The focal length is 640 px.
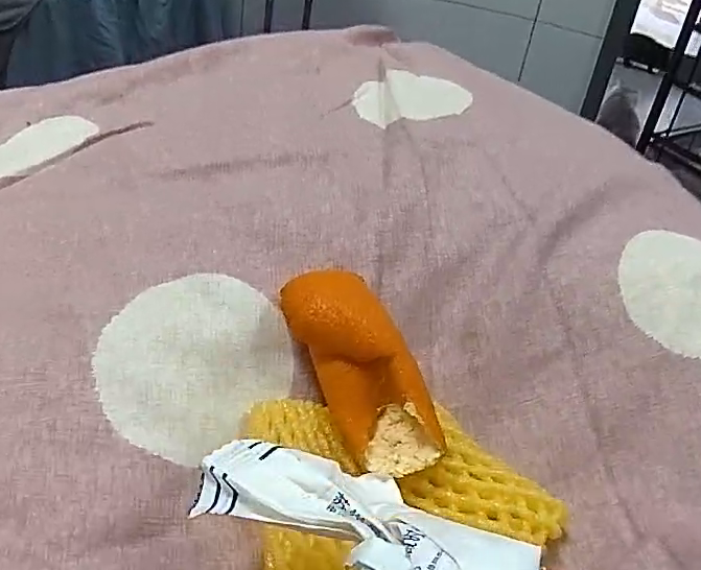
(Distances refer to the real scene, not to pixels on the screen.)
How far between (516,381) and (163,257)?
5.45 inches

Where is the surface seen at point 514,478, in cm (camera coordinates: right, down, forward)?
(5.3, 6.2, 19.6)

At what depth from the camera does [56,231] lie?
248 mm

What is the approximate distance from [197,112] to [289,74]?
0.193 feet

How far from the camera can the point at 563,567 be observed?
6.63 inches

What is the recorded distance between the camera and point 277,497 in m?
0.129

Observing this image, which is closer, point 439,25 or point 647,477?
point 647,477

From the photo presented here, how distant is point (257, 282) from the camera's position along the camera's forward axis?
23.2 centimetres

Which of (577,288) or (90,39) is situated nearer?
(577,288)

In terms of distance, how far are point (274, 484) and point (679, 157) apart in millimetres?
726

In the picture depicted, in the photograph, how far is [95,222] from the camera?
0.824 ft

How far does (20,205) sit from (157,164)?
6.5 cm

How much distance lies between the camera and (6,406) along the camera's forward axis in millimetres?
183

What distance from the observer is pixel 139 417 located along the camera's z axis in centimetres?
19.0

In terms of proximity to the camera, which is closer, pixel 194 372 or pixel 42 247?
pixel 194 372

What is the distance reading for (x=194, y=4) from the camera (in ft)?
3.388

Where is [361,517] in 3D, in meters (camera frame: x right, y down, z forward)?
(0.002, 0.044, 0.118)
